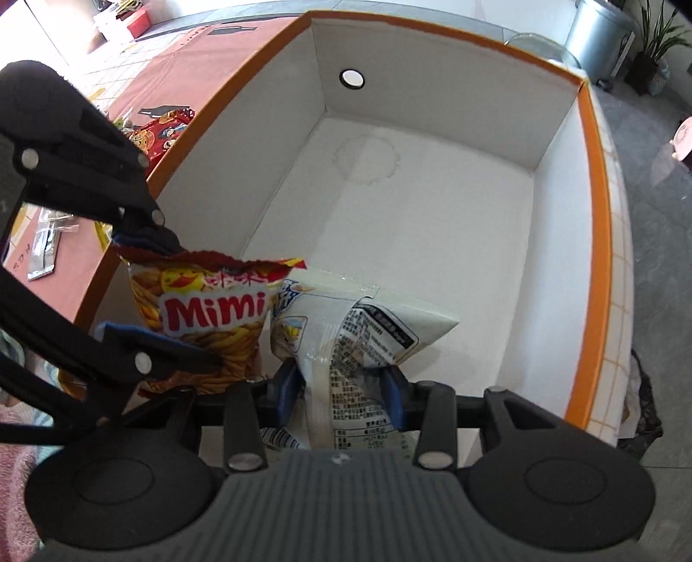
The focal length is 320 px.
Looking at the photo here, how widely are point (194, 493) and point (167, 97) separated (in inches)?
18.36

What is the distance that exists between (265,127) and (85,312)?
0.17 m

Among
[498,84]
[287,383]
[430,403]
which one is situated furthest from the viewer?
[498,84]

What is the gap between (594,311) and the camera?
101 millimetres

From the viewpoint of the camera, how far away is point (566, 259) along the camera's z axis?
0.14m

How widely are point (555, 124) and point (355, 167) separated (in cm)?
17.1

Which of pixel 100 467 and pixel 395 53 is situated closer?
pixel 100 467

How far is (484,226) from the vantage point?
232 mm

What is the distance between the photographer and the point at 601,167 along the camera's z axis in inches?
4.57

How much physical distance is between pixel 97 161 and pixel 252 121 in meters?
0.13

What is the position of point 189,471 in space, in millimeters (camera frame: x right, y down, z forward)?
(-29, 34, 50)

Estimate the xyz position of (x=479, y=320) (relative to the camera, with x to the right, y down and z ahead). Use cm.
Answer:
(9.6, 2.0, 21.1)

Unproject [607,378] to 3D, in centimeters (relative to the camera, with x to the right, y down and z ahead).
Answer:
(21.0, 6.8, 18.5)

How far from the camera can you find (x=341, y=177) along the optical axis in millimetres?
258

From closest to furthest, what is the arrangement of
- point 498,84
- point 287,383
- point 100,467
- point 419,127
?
point 100,467
point 287,383
point 498,84
point 419,127

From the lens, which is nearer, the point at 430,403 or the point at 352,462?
the point at 352,462

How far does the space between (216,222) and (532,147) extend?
0.26m

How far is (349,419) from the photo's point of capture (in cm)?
11.3

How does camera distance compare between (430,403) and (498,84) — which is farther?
(498,84)

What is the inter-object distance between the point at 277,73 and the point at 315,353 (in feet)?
0.66

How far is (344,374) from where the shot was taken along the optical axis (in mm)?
114

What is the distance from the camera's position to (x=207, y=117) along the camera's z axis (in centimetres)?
15.7

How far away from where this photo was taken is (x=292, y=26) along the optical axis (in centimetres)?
17.8
